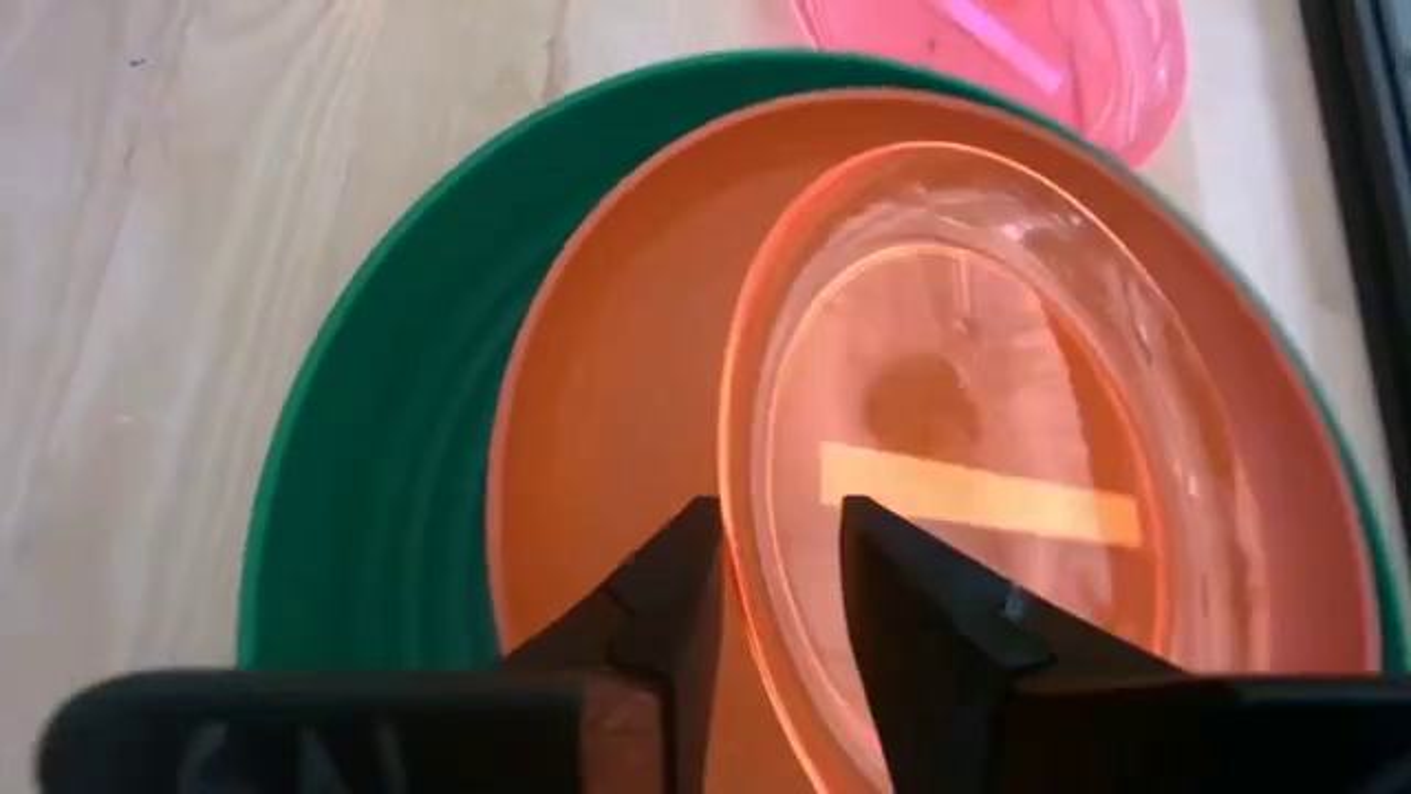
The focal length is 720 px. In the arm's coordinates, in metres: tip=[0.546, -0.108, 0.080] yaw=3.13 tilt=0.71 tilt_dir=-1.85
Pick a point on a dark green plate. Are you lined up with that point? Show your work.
Dark green plate: at (364, 596)
Going straight down, the gripper lands at: (683, 566)
Offset right in the image ≈ -0.065 m
Offset up in the image ≈ -0.011 m
Image right, in the arm's axes = (cos(yaw), sin(yaw)) = (cos(3.13), sin(3.13)) = (-1.000, 0.012)
Image up, in the arm's axes = (-sin(yaw), cos(yaw)) = (-0.012, -1.000)
Move = offset right · image right + offset up · image up = -0.065 · (-1.000, 0.012) + (-0.011) · (-0.012, -1.000) = (0.065, 0.010) m
Target = tip + move = (0.546, -0.108) + (0.065, 0.010) = (0.611, -0.098) m
Length of the move = √(0.065² + 0.010²) = 0.066 m
Lined up (within 0.02 m)? 0.066 ≥ 0.02, so no
